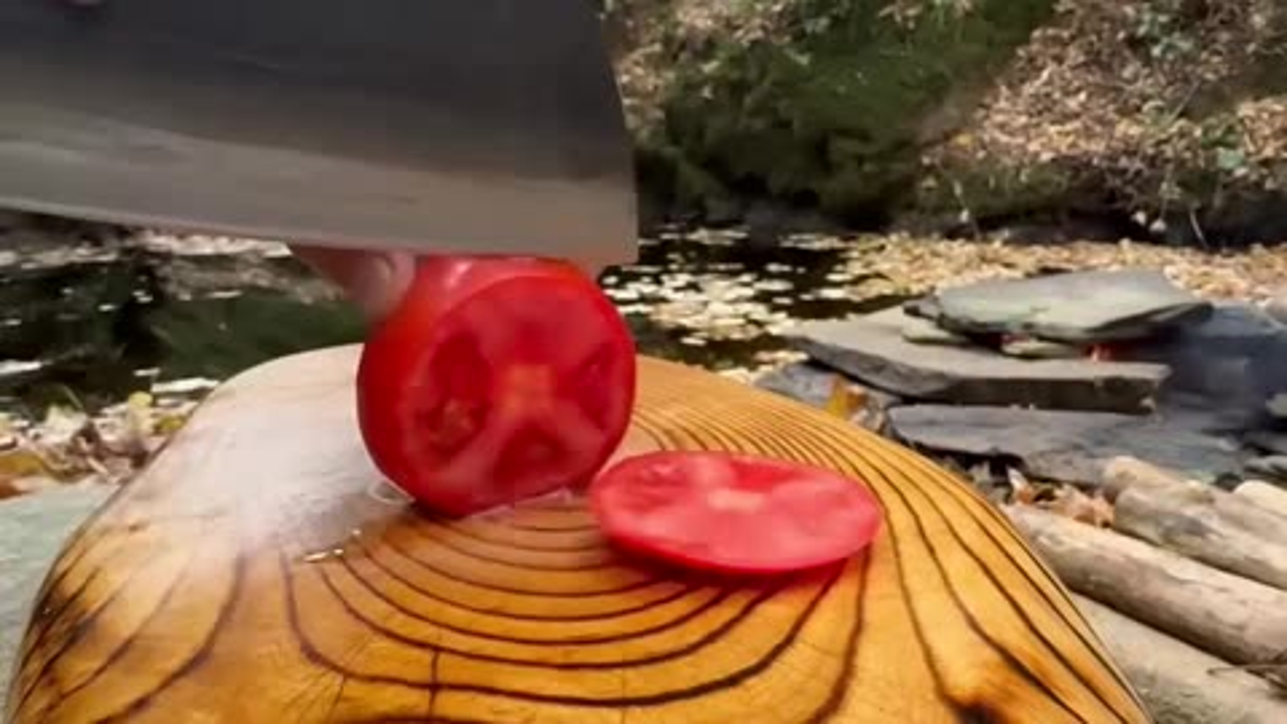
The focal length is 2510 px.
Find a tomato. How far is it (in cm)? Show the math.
Position in the image: (733, 510)
Edges: (591, 500), (878, 524)
Size in the image = √((878 − 591)² + (524 − 500)²) = 288 px
True size ≈ 7.9 cm
Distance from the camera = focal length × true size / size in the image = 2510 × 7.9 / 288 = 68.9 cm
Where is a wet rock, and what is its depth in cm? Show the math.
Position in the image: (971, 368)
Edges: (792, 341), (1151, 395)
Size in the image = √((1151 − 792)² + (395 − 341)²) = 363 px
True size ≈ 26.2 cm
Distance from the camera = focal length × true size / size in the image = 2510 × 26.2 / 363 = 181.2 cm
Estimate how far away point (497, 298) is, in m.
0.697
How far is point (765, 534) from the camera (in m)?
0.680
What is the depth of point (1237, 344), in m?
1.817
